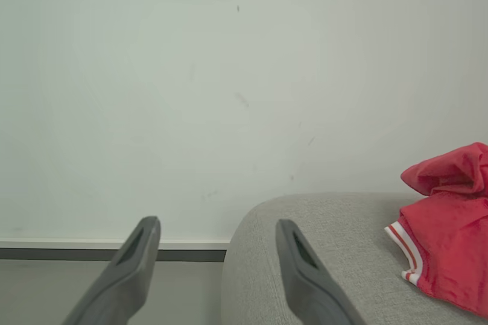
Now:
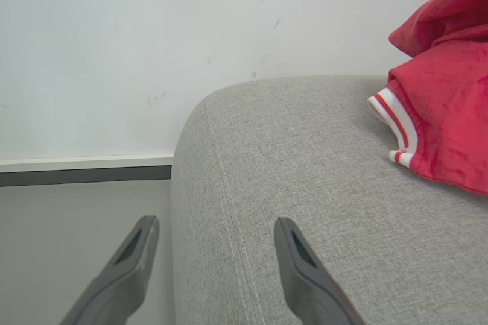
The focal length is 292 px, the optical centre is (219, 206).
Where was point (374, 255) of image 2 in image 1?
out of view
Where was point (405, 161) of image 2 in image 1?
[414, 281]
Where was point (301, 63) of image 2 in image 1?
[333, 169]
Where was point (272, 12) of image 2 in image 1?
[308, 133]
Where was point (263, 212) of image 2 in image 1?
hidden
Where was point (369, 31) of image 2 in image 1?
[391, 145]
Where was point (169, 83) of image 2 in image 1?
[221, 184]
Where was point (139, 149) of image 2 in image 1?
[191, 235]
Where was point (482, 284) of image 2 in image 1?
out of view
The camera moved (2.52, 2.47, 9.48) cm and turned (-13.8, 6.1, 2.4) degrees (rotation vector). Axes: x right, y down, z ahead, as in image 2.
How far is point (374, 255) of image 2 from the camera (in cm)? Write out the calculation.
Match in image 1: out of view, so can't triangulate
Estimated depth ≈ 15.6 cm
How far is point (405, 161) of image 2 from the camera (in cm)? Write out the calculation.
Match in image 1: (414, 281)
Lens distortion: small
Corrected for the turn = (414, 281) rotated by (13.8, -6.1, -2.4) degrees = (369, 200)
Disparity in y = 200 - 161 = 39 px
Pixels from centre = 200 - 206 = -6 px
Depth = (focal length × move down - pixels from centre × move ahead) / disparity = (292 × 2.47 - (-6) × 9.48) / 39 = (721.24 - (-56.88)) / 39 = 778.12 / 39 = 20.0 cm
